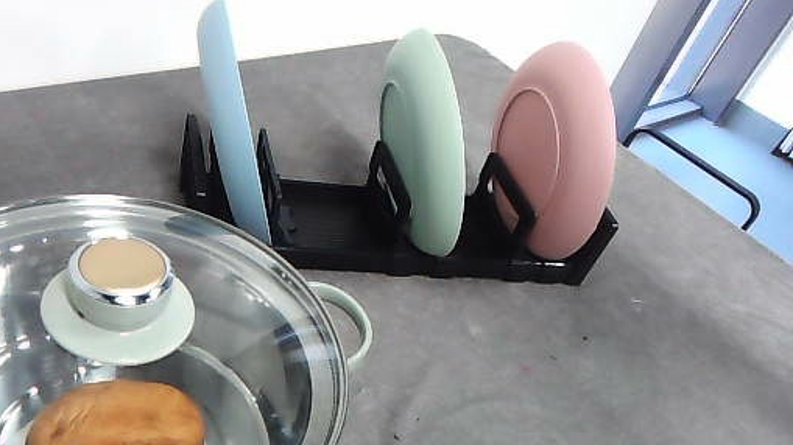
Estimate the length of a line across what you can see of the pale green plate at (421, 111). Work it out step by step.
True size: about 19.7 cm
Edges: (407, 34), (439, 256)
Size in pixels = sqrt((439 - 407)^2 + (256 - 34)^2) = 224 px
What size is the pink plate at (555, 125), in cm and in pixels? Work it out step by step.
True size: about 17.8 cm
Edges: (528, 58), (591, 233)
Size in pixels = sqrt((591 - 528)^2 + (233 - 58)^2) = 186 px
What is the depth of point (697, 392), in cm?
66.2
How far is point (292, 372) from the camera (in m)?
0.42
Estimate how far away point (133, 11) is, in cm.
78.6
